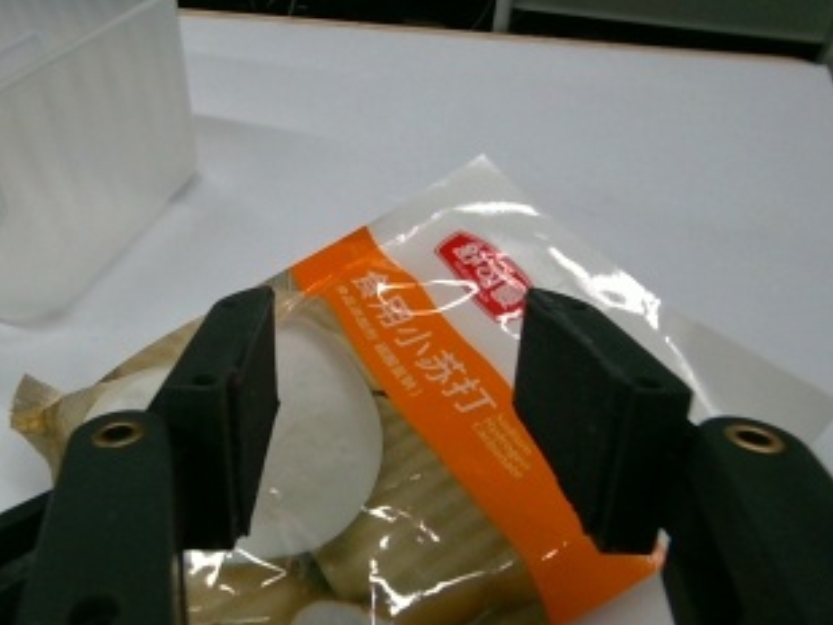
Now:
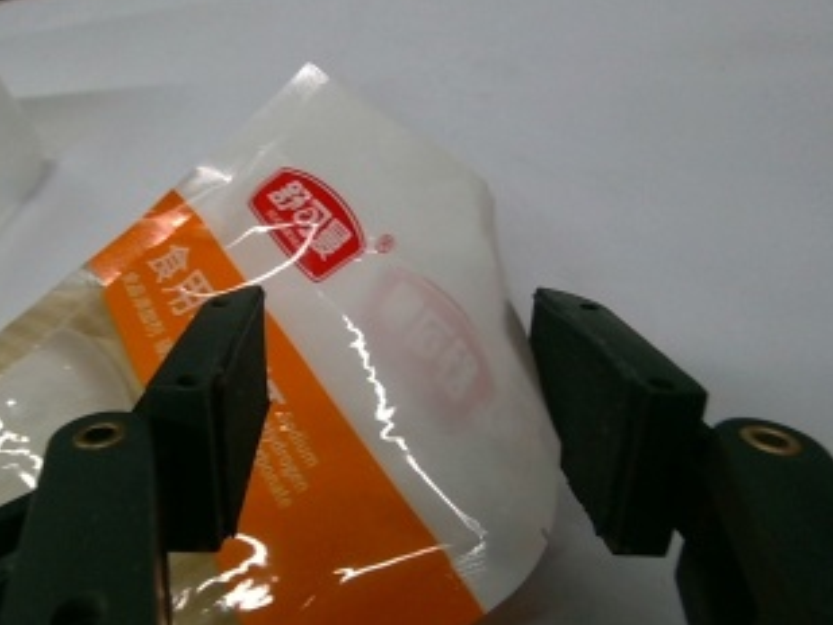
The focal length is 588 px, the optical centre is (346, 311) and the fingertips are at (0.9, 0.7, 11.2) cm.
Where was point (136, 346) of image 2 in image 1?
[361, 344]
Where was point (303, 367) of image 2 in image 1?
[502, 382]
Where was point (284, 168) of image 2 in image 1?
[461, 231]
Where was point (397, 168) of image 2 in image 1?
[555, 250]
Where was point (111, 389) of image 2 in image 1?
[352, 374]
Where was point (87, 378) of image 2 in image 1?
[332, 362]
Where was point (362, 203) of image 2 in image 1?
[531, 270]
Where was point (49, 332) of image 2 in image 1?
[281, 318]
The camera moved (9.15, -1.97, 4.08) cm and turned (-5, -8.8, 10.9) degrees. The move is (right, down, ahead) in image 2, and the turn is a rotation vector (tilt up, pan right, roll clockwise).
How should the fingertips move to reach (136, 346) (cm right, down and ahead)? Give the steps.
In image 1: (361, 344)
Lens distortion: small
With the camera's turn undone = (361, 344) rotated by (5, 8.8, -10.9) degrees = (453, 281)
Disparity in x = 453 - 136 = 317 px
Pixels from centre = 453 - 346 = 107 px
Depth = (focal length × move right - pixels from centre × move ahead) / disparity = (588 × 9.15 - 107 × 4.08) / 317 = (5380.2 - 436.56) / 317 = 4943.64 / 317 = 15.6 cm
Right of the camera = (x - centre x) × depth / focal length = (136 - 346) × 15.6 / 588 = -5.6 cm
Down from the camera = (y - centre y) × depth / focal length = (346 - 311) × 15.6 / 588 = 0.9 cm
Offset = (right, down, depth) - fingertips = (-5.6, 0.9, 15.6) - (0.9, 0.7, 11.2) = (-6.5, 0.2, 4.4) cm
Is that point where the fingertips would close? no
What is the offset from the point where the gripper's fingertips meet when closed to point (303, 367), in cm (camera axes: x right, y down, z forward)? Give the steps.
In image 1: (502, 382)
Lens distortion: small
With the camera's turn undone = (502, 382) rotated by (5, 8.8, -10.9) degrees = (609, 292)
Disparity in x = 609 - 303 = 306 px
Pixels from centre = 609 - 346 = 263 px
Depth = (focal length × move right - pixels from centre × move ahead) / disparity = (588 × 9.15 - 263 × 4.08) / 306 = (5380.2 - 1073.04) / 306 = 4307.16 / 306 = 14.1 cm
Right of the camera = (x - centre x) × depth / focal length = (303 - 346) × 14.1 / 588 = -1.0 cm
Down from the camera = (y - centre y) × depth / focal length = (367 - 311) × 14.1 / 588 = 1.3 cm
Offset = (right, down, depth) - fingertips = (-1.0, 1.3, 14.1) - (0.9, 0.7, 11.2) = (-1.9, 0.6, 2.9) cm
Is that point where the fingertips would close? no
